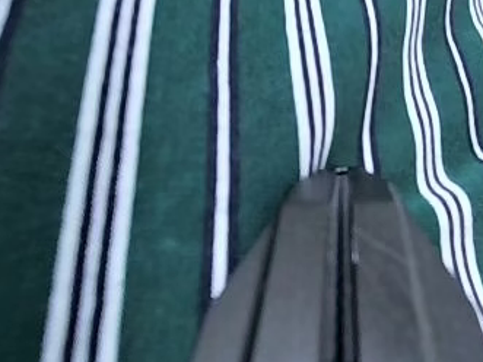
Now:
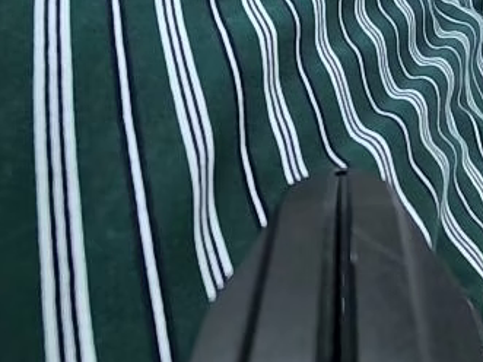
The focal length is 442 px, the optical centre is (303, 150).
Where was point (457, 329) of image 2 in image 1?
on the gripper
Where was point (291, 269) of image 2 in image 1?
on the gripper
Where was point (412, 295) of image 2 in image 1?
on the gripper
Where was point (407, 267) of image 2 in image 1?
on the gripper
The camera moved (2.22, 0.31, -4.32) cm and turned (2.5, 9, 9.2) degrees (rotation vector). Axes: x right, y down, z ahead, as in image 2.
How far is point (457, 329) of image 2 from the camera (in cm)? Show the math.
Match in image 1: it moves with the camera, so can't triangulate
Depth by eye ≈ 6.1 cm
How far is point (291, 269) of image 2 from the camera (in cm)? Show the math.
Match in image 1: it moves with the camera, so can't triangulate
Depth by eye ≈ 6.5 cm
